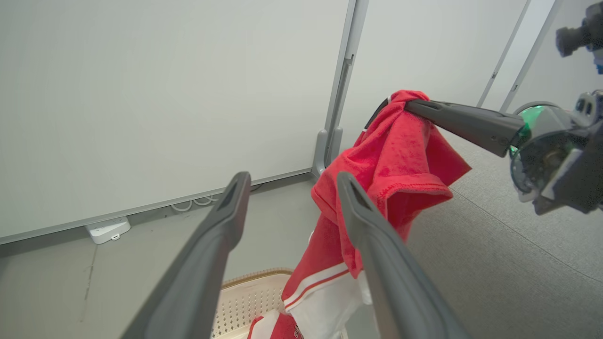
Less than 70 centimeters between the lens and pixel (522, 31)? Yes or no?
no
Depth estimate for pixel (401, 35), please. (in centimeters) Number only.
79.9
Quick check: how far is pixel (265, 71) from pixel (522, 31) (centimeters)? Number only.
135.5
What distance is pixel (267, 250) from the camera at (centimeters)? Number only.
65.8
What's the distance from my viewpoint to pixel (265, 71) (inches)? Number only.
24.7
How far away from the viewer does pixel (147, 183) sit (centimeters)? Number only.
61.4
